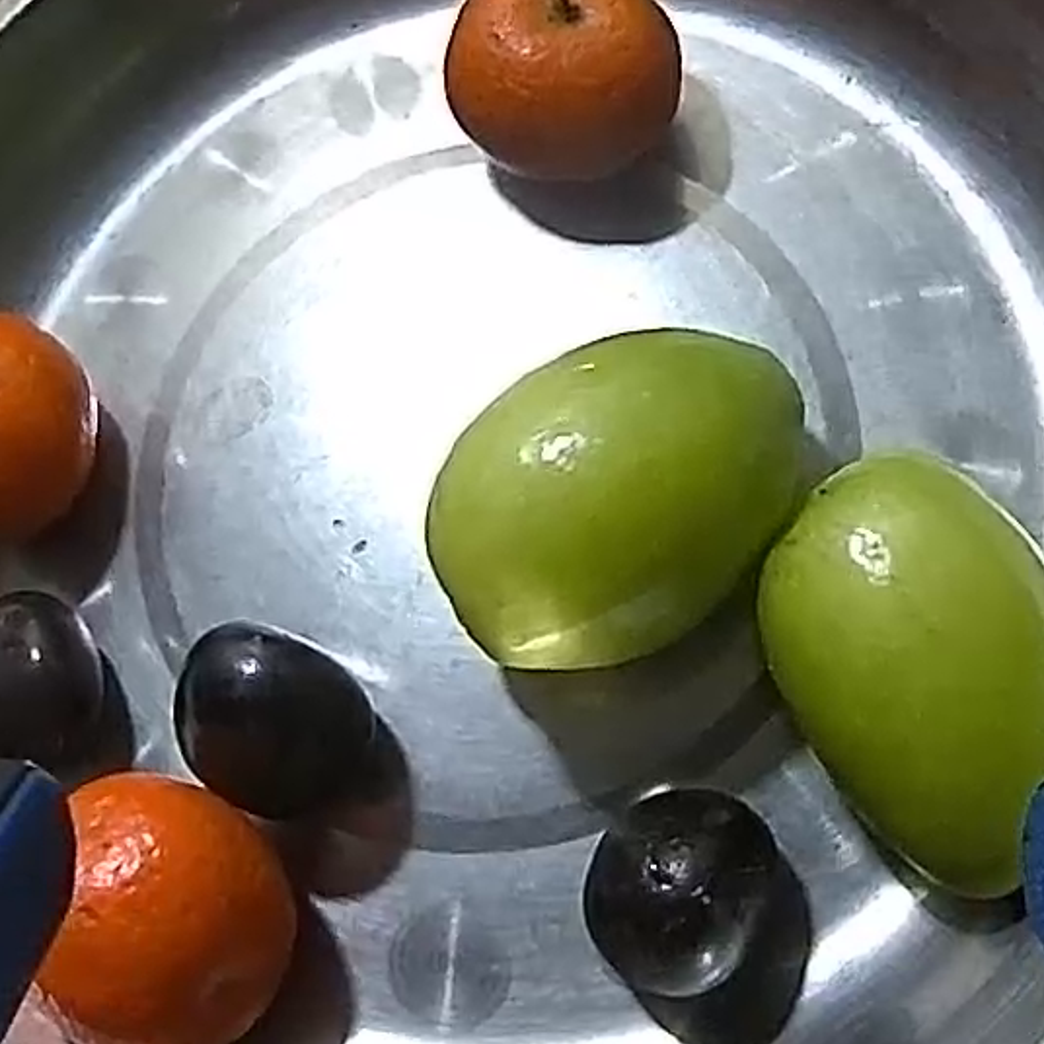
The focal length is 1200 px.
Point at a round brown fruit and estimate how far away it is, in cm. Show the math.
Position in the image: (561, 53)
Edges: (451, 41), (678, 98)
Span in pixels = √((678 - 451)² + (98 - 41)²) = 234 px
Physical span ≈ 3.6 cm
Depth = focal length × physical span / span in pixels = 1200 × 3.6 / 234 = 18.5 cm
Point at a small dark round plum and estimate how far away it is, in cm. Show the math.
Position in the image: (279, 731)
Edges: (175, 688), (374, 763)
Span in pixels = √((374 - 175)² + (763 - 688)²) = 213 px
Physical span ≈ 2.9 cm
Depth = focal length × physical span / span in pixels = 1200 × 2.9 / 213 = 16.3 cm
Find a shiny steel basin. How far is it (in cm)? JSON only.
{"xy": [951, 176], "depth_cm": 17.9}
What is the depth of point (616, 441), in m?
0.141
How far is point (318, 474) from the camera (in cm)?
18.6
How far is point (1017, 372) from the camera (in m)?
0.168
